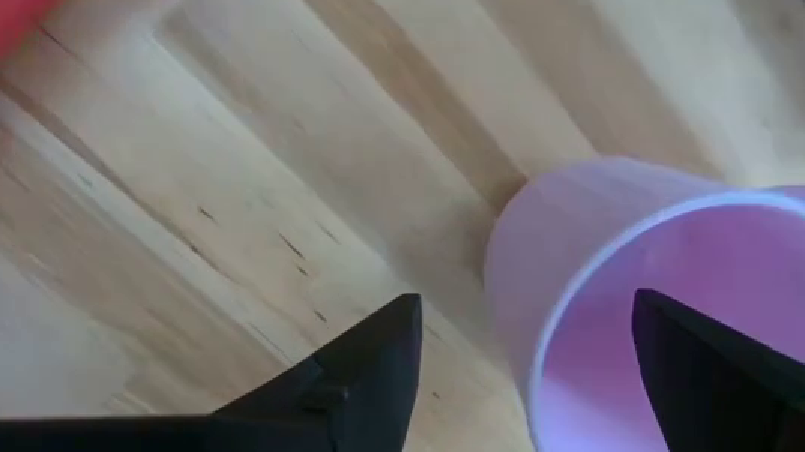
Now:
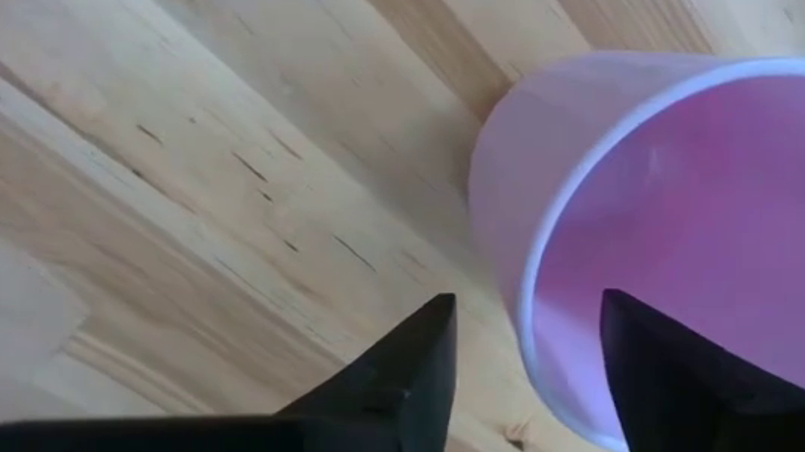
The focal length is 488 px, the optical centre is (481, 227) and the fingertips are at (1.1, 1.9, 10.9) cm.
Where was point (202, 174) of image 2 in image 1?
[249, 251]
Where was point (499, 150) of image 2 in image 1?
[513, 244]
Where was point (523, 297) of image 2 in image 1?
[533, 367]
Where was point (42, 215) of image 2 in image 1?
[109, 283]
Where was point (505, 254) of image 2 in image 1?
[518, 328]
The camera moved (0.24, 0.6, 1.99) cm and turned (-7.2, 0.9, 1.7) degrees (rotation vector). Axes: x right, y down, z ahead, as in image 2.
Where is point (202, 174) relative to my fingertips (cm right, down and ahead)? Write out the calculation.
In image 1: (249, 251)
Lens distortion: small
Without the rotation = (249, 251) rotated by (7.2, -0.9, -1.7) degrees = (239, 197)
Shift in x = 239 - 202 = 37 px
Pixels from centre = 239 - 481 = -242 px
Depth = (focal length * move right - pixels from centre * move ahead) / shift = (488 * 0.24 - (-242) * 1.99) / 37 = (117.12 - (-481.58)) / 37 = 598.7 / 37 = 16.2 cm
Right of the camera = (x - centre x) * depth / focal length = (202 - 481) * 16.2 / 488 = -9.3 cm
Down from the camera = (y - centre y) * depth / focal length = (174 - 227) * 16.2 / 488 = -1.8 cm
Offset = (right, down, depth) - fingertips = (-9.3, -1.8, 16.2) - (1.1, 1.9, 10.9) = (-10.4, -3.7, 5.3) cm
If I closed now, would that point be between the fingertips? no
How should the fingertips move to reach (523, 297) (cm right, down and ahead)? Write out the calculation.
In image 1: (533, 367)
Lens distortion: small
Without the rotation = (533, 367) rotated by (7.2, -0.9, -1.7) degrees = (527, 301)
Shift in x = 527 - 523 = 4 px, too small to triangulate
Depth by eye ≈ 8.5 cm
Right of the camera = (x - centre x) * depth / focal length = (523 - 481) * 8.5 / 488 = 0.7 cm
Down from the camera = (y - centre y) * depth / focal length = (297 - 227) * 8.5 / 488 = 1.2 cm
Offset = (right, down, depth) - fingertips = (0.7, 1.2, 8.5) - (1.1, 1.9, 10.9) = (-0.4, -0.7, -2.4) cm
If I closed now, would that point be between the fingertips? maybe
